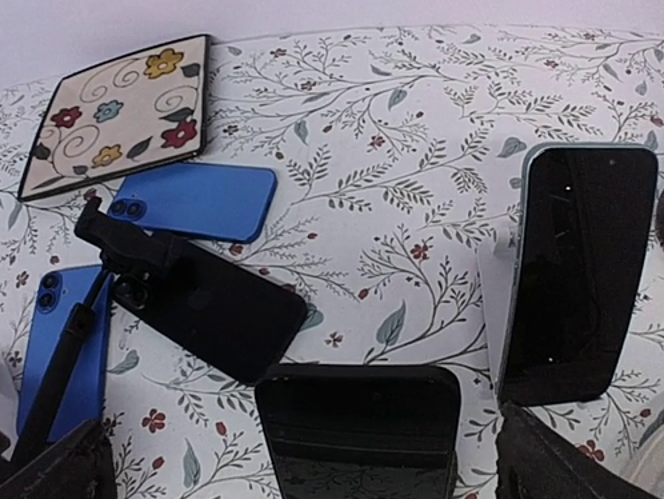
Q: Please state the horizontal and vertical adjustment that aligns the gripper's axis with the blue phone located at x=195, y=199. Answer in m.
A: left: 0.086 m, down: 0.059 m
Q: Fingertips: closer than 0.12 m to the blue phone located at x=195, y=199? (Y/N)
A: N
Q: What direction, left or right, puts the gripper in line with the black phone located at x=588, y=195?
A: right
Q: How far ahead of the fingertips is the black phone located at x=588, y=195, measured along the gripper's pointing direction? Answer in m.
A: 0.097 m
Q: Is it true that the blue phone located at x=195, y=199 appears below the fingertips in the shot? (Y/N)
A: N
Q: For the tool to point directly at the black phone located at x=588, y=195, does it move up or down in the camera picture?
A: up
